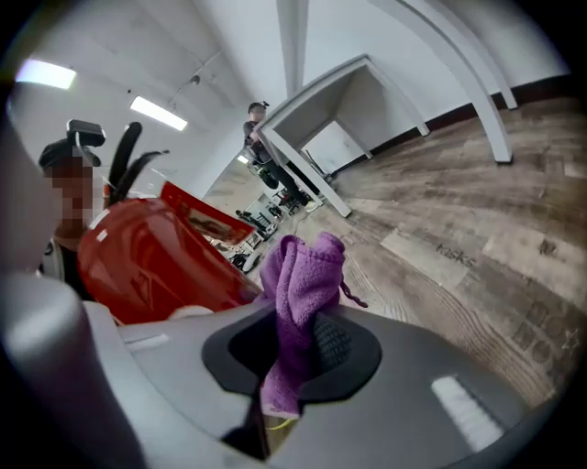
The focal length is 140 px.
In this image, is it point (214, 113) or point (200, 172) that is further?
point (200, 172)

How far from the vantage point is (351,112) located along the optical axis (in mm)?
1153

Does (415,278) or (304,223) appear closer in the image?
(415,278)

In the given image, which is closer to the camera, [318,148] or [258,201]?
[318,148]

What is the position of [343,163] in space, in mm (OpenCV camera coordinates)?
(877, -1277, 2405)

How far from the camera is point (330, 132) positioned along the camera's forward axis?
181.9cm

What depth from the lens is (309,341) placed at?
0.275 ft

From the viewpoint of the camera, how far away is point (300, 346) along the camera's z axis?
0.083 m

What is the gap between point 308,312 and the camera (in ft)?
0.273

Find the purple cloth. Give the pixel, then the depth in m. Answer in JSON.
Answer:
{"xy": [298, 275], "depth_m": 0.088}

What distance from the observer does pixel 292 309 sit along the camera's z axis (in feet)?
0.282

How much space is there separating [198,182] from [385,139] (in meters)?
4.127

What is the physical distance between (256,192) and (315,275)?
14.985 ft

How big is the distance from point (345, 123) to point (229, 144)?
9.443 feet

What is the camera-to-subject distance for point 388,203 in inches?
21.28

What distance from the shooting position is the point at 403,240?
0.345 meters

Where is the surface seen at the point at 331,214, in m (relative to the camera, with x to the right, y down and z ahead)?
(0.274, -0.129, 1.078)

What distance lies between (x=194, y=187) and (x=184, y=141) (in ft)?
4.072
